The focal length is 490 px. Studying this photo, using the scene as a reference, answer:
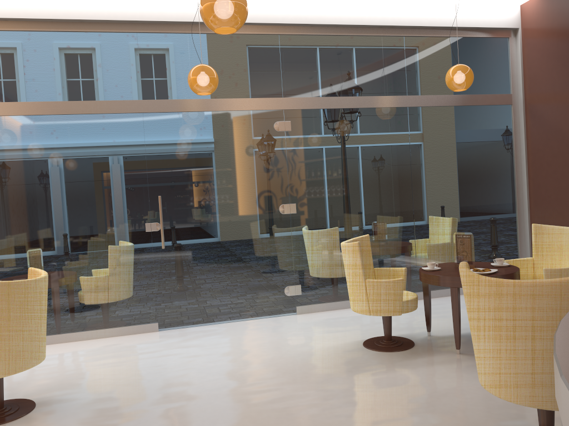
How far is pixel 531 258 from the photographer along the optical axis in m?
4.99

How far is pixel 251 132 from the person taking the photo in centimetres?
585

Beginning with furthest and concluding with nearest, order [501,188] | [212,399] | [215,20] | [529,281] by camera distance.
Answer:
[501,188] → [212,399] → [215,20] → [529,281]

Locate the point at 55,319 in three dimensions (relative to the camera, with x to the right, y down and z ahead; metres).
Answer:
(-2.51, 1.16, 5.39)

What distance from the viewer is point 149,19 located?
18.0ft

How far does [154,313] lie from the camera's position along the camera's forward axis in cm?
563

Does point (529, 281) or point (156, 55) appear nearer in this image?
point (529, 281)

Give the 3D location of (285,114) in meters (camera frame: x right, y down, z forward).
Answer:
(0.01, -1.19, 5.94)

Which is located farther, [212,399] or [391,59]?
[391,59]

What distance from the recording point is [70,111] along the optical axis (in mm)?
5380

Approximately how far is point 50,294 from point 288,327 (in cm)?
262

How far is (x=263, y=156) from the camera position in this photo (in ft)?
19.3

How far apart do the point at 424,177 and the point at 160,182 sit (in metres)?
3.32

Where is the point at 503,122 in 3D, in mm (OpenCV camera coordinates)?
(2956, -1225, 6645)

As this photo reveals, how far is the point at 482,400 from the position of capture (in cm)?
331

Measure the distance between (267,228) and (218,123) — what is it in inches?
53.9

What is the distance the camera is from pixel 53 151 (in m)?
5.35

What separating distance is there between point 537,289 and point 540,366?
38 centimetres

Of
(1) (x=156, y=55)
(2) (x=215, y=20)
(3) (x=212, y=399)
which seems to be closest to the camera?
(2) (x=215, y=20)

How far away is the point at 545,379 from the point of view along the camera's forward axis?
2350 millimetres

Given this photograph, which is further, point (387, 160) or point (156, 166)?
point (387, 160)

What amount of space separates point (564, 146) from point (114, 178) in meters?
5.36

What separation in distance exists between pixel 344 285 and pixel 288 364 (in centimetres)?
206
